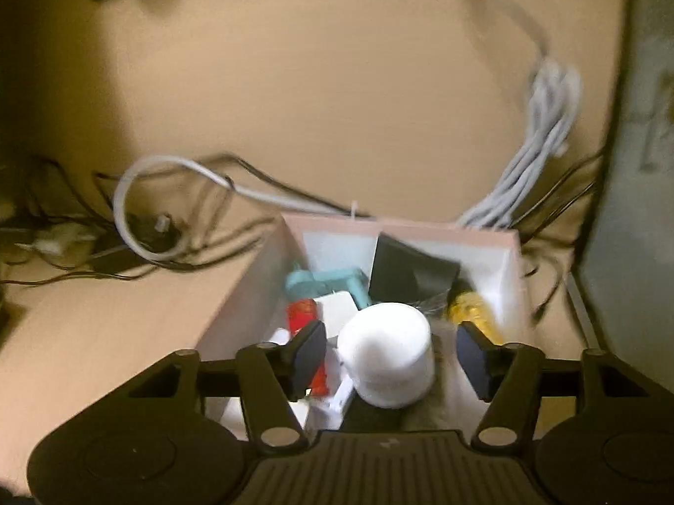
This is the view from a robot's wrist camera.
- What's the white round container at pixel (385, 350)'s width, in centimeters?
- It measures about 5.0 cm.
